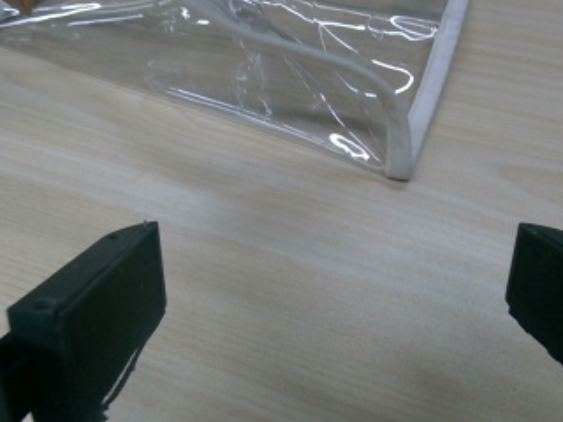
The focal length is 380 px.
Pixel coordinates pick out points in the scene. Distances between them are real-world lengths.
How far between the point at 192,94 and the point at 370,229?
0.109 m

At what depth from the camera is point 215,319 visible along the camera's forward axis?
0.423ft

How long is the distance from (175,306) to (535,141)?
16.2cm

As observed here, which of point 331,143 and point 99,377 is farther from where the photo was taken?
point 331,143

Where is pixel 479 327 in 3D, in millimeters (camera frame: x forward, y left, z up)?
(121, -65, -38)

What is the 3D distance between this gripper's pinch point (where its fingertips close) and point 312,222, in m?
0.034

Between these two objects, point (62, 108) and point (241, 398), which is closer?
point (241, 398)

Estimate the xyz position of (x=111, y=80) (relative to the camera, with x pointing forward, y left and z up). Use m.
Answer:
(0.196, 0.085, 0.066)

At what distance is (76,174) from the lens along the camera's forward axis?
0.541ft

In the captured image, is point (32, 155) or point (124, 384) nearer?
point (124, 384)

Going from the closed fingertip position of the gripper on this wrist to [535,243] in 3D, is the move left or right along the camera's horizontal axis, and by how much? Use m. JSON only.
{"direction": "right", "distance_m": 0.040}

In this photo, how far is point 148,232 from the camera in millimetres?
82

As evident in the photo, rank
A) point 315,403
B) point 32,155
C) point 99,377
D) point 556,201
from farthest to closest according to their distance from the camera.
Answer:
point 32,155, point 556,201, point 315,403, point 99,377

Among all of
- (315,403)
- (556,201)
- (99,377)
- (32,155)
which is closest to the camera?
(99,377)

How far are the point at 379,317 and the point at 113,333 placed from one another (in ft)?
0.278

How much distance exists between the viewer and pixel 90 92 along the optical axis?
0.192 meters

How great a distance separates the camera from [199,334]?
0.126 m

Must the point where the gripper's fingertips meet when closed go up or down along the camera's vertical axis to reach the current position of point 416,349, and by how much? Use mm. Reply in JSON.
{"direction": "down", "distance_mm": 37}

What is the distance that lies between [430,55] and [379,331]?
0.139m

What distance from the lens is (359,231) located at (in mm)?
142

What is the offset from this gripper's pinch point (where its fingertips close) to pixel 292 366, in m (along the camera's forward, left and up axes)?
(0.008, 0.011, -0.042)

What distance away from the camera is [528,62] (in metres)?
0.187

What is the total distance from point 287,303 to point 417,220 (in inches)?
2.30

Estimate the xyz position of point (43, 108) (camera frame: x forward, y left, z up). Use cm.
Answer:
(18.8, 11.4, 4.9)

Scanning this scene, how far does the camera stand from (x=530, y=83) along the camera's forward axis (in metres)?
0.179

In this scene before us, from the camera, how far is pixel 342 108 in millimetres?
176

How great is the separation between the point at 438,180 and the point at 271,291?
0.081 m
